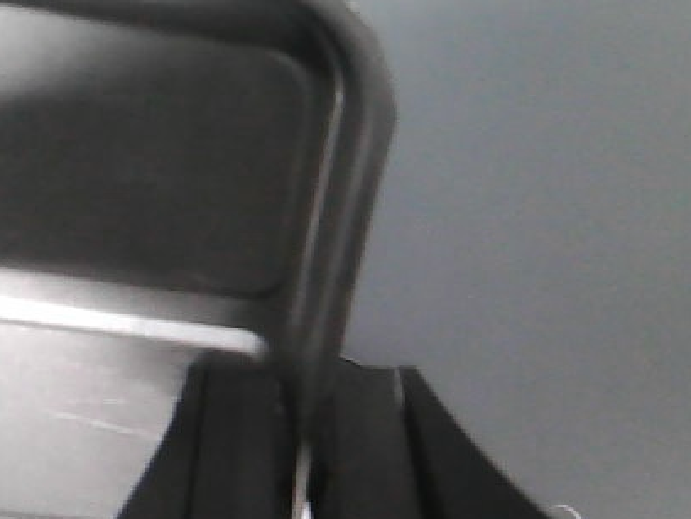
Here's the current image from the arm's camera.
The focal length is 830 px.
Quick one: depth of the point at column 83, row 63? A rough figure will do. 0.11 meters
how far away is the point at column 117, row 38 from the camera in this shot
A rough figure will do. 0.11 meters
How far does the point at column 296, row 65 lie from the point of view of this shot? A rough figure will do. 0.11 meters
